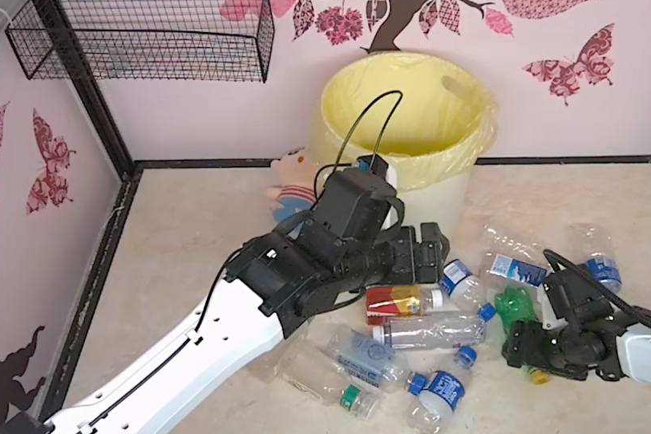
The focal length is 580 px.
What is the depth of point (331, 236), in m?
0.535
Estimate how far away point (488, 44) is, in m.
1.077
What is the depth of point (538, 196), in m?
1.183
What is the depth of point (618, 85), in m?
1.165
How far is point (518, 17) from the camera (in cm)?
104.5
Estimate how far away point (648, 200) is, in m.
1.180
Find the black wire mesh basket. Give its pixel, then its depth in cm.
(191, 23), 123.4 cm
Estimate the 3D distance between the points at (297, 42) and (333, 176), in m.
0.606
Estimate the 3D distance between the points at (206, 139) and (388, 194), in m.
0.886
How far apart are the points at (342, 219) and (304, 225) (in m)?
0.045
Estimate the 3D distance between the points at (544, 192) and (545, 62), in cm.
26.0
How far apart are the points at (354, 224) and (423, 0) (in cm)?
61.6
